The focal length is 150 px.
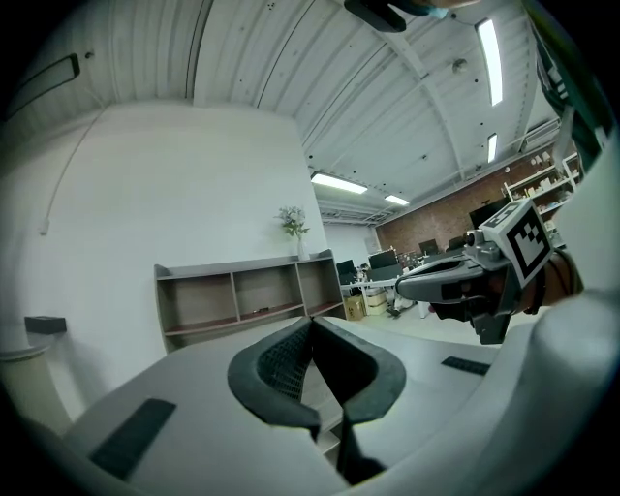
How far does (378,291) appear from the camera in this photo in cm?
361.4

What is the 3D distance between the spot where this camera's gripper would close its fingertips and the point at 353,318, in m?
4.12

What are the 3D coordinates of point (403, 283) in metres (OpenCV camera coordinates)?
(0.114, 0.044, 0.160)

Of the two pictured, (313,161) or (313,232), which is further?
(313,161)

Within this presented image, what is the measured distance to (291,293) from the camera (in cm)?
89.9

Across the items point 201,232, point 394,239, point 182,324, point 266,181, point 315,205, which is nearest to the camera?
point 182,324

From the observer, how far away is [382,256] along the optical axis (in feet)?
10.69

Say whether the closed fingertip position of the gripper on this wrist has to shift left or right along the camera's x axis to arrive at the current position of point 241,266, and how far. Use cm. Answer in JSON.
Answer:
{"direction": "left", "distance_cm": 41.0}

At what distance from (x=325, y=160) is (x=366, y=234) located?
13.164ft

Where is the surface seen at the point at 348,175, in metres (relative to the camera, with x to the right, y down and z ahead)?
(0.870, -1.668, 3.139)

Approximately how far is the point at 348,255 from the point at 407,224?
303.1cm

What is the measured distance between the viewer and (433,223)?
15.440 ft

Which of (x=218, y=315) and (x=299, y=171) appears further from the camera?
(x=299, y=171)

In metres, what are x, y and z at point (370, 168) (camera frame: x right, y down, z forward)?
(1.356, -1.808, 2.948)

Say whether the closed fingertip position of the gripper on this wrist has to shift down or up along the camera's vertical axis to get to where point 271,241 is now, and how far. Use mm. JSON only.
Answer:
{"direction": "up", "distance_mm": 92}

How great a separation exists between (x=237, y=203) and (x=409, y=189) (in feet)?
17.51

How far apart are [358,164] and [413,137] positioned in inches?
48.87

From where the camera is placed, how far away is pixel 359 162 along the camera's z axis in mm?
2716

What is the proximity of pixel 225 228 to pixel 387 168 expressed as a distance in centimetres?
369.5

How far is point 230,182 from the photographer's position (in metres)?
0.89

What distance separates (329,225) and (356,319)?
3167mm

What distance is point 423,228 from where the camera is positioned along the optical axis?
16.334 feet

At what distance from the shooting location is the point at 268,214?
3.233 feet

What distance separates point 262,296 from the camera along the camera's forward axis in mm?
812

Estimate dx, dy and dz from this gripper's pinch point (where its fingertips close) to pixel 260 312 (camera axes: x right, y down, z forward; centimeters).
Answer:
(-29.5, 31.5, 65.7)

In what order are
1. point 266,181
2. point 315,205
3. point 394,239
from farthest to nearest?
1. point 394,239
2. point 315,205
3. point 266,181

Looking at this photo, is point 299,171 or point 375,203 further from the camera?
point 375,203
